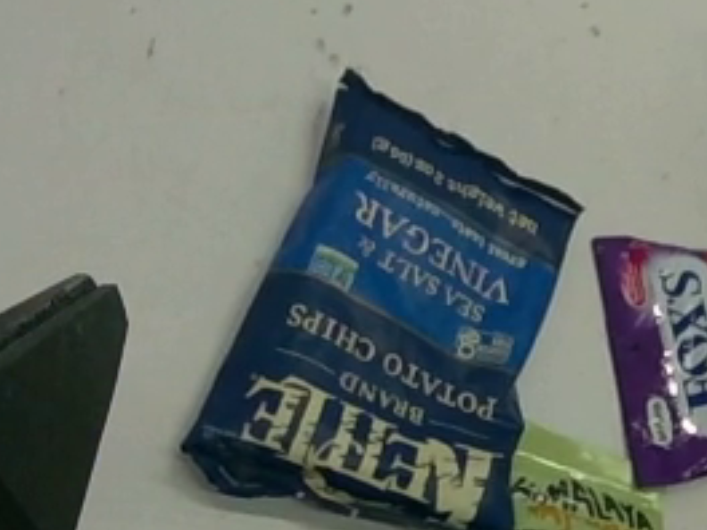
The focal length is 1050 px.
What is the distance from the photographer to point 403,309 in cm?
48.4

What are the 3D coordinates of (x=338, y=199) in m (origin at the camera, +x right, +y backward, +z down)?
(-0.006, -0.492, -0.031)

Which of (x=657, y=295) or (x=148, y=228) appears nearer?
(x=148, y=228)

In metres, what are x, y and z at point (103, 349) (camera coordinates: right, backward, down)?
(-0.033, -0.145, 0.011)

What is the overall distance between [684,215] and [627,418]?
0.141 meters

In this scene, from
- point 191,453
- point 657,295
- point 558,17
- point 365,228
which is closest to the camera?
point 191,453

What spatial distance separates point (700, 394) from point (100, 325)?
0.430 metres

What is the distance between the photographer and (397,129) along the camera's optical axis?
1.713 feet

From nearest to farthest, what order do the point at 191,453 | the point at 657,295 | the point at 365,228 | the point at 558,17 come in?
the point at 191,453
the point at 365,228
the point at 657,295
the point at 558,17

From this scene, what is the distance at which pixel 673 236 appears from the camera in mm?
587

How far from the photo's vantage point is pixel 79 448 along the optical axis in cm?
13.9

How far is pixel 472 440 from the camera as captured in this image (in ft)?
1.526

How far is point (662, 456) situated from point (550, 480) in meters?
0.061

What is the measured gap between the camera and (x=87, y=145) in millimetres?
501

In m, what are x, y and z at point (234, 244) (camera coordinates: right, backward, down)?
(-0.055, -0.502, -0.010)

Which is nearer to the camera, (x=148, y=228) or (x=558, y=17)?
(x=148, y=228)

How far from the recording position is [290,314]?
46.2 centimetres

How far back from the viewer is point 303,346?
456mm

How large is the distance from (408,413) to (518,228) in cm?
11.8

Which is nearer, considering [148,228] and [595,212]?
[148,228]

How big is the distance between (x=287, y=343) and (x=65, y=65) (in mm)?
181

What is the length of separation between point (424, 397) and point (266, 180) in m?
0.135

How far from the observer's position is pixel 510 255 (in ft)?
1.700
